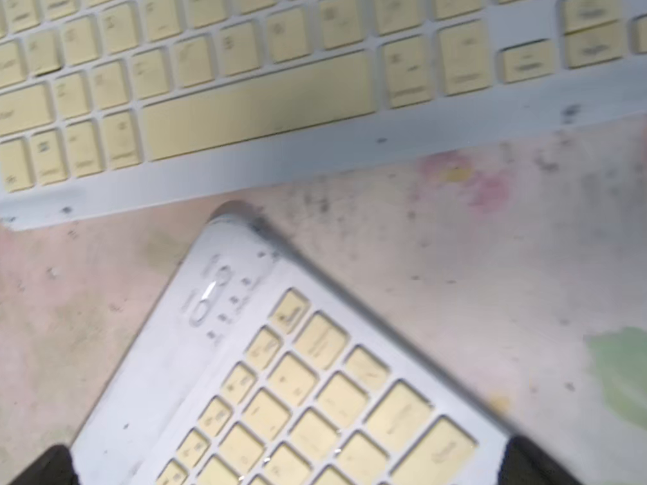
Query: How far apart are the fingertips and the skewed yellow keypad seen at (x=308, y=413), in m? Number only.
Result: 0.070
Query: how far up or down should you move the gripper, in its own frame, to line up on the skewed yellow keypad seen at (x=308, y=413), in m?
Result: down 0.047
